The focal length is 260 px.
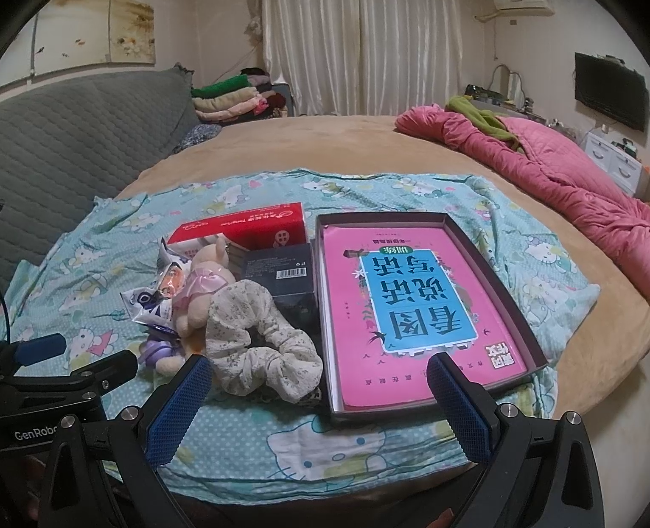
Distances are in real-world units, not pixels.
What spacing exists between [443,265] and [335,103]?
2750 mm

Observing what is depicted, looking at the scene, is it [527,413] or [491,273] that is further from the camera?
[491,273]

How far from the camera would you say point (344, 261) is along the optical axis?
0.36 meters

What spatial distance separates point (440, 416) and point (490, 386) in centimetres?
5.7

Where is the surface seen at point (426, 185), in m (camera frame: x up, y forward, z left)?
(0.195, 0.589, -0.248)

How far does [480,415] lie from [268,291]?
193mm

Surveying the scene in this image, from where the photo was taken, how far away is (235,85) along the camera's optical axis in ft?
5.03

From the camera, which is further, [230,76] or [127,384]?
[230,76]

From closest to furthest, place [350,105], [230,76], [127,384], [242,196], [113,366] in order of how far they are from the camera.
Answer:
[113,366], [127,384], [242,196], [230,76], [350,105]

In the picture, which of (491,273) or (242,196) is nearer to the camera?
(491,273)

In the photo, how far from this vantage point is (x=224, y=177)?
26.81 inches

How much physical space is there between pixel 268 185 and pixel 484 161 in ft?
2.45

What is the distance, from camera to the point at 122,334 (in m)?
0.26

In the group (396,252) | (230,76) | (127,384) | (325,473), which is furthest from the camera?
(230,76)

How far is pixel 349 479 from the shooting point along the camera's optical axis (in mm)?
161

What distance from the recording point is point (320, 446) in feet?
0.58

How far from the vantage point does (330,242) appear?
1.278 feet

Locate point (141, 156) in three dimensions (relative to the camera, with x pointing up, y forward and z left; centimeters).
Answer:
(51.4, 92.1, 83.9)

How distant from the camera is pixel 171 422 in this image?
0.217 feet

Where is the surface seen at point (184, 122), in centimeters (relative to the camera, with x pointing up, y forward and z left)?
(92.0, 132.5, 88.5)

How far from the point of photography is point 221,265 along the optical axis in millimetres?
237

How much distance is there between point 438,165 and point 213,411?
83.4 centimetres

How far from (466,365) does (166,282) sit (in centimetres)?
31.4
